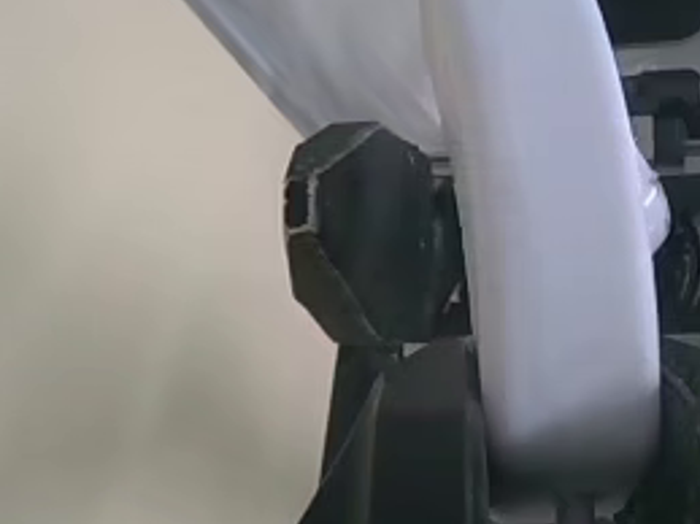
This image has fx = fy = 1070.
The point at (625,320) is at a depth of 8.1cm.
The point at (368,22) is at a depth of 67.7cm.
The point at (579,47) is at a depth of 8.9cm.
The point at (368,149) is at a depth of 15.5cm.
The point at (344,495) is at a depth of 7.4cm.
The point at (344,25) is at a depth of 68.3cm.
